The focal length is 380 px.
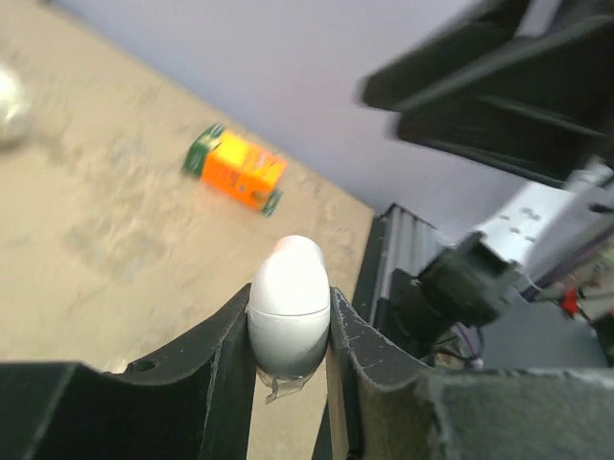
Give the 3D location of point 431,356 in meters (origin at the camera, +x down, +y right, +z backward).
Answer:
(0.152, 0.144, -0.455)

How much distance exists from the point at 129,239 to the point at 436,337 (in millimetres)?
362

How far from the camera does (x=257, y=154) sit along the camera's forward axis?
518 mm

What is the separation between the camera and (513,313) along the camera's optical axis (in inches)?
25.08

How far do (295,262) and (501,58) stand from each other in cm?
10.9

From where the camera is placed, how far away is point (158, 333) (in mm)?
325

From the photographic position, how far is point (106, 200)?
39.8 cm

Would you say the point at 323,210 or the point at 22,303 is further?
the point at 323,210

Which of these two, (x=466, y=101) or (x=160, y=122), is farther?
(x=160, y=122)

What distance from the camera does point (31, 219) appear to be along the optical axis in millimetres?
340

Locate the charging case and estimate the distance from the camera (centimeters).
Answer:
(289,302), 10.8 centimeters

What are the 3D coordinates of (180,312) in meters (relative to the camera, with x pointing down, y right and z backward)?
(0.075, -0.124, -0.350)

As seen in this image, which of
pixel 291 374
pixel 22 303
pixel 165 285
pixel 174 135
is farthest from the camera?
pixel 174 135

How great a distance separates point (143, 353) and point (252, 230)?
211 millimetres

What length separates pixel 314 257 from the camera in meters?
0.134

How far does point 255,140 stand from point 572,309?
0.697m

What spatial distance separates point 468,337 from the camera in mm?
525

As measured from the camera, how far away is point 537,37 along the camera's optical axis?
0.138m
